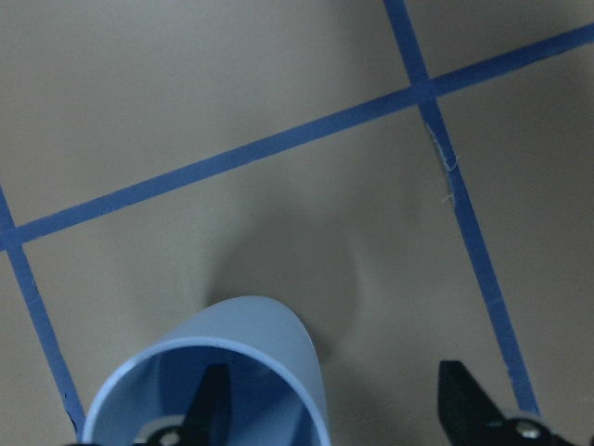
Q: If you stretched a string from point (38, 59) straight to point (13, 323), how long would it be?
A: 14.4 centimetres
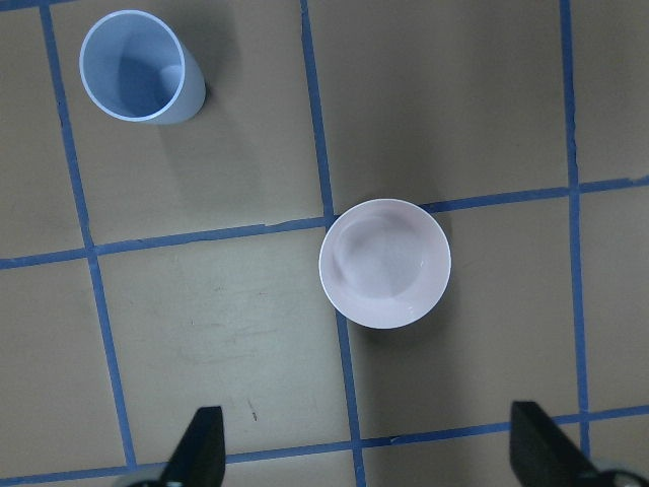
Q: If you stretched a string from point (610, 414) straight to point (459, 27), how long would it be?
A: 42.1 centimetres
